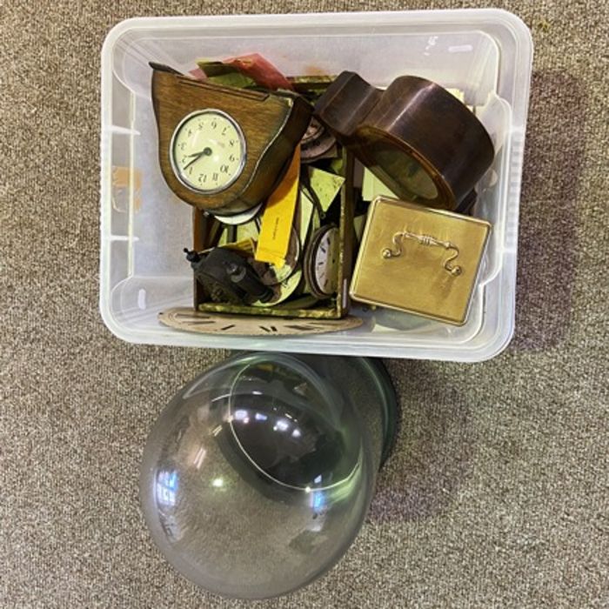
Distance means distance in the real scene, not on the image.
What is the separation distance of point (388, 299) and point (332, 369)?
20 cm

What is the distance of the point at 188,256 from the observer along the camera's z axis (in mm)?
789

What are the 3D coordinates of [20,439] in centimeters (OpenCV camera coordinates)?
(-42, 20, 105)

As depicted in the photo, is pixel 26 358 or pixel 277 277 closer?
pixel 277 277

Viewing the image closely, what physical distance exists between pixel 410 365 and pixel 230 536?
0.35 metres

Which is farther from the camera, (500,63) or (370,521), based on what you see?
(370,521)

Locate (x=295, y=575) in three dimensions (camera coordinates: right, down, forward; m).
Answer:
(-0.01, 0.28, 0.74)

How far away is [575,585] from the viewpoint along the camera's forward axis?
91cm

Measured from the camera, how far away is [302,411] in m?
0.77

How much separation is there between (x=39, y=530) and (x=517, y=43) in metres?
0.91

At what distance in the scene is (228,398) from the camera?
764 millimetres

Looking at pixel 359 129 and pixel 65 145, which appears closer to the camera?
pixel 359 129

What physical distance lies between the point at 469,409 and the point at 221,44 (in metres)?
0.54

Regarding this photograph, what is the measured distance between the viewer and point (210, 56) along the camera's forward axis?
2.81ft

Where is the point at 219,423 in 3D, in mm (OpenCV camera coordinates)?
(-88, 123, 743)

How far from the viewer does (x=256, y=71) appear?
0.80 meters

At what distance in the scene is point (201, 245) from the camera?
861 mm

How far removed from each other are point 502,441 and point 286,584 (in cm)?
34

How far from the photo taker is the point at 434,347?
75 cm

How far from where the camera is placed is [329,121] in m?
0.74

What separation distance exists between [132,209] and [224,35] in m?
0.23
